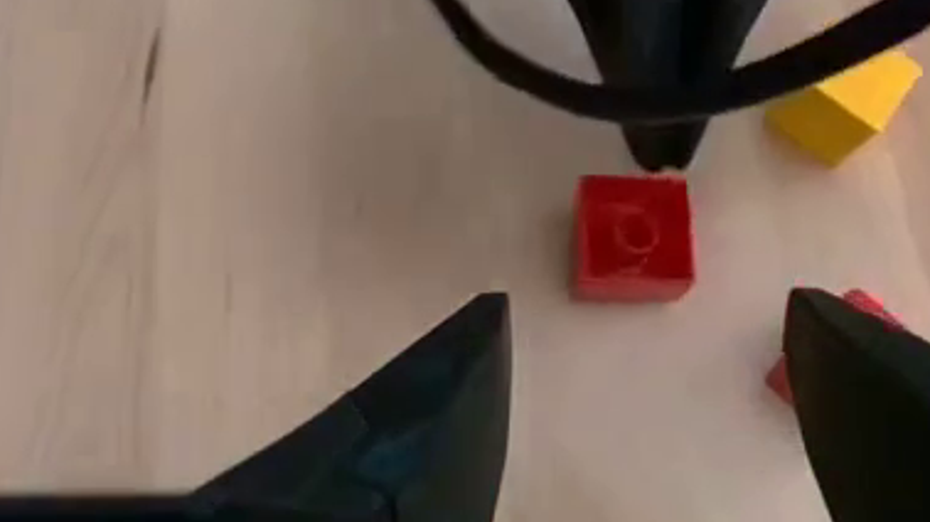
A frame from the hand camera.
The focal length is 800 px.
closer_to_gripper the small red studded block seen at [631, 208] vs the yellow block seen at [832, 116] ... The small red studded block
